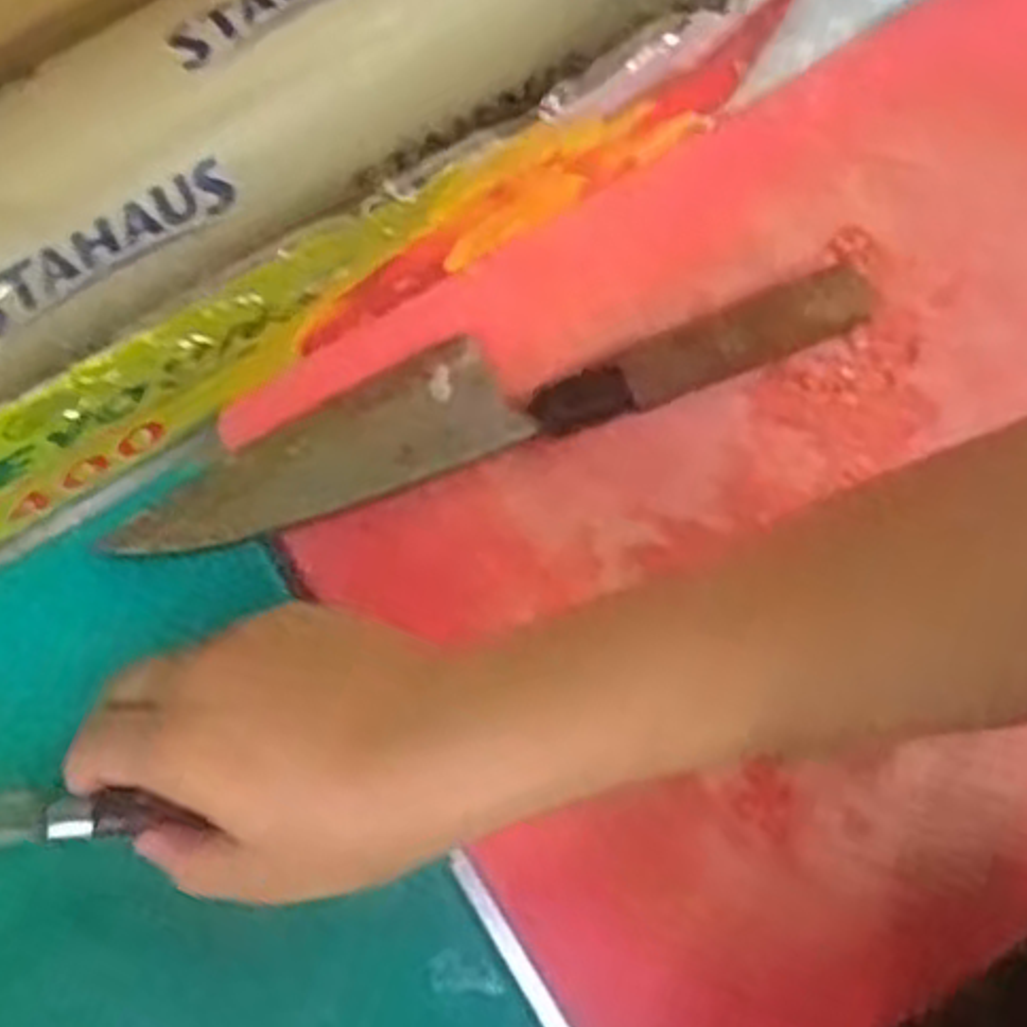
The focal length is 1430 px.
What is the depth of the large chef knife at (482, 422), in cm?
51.7
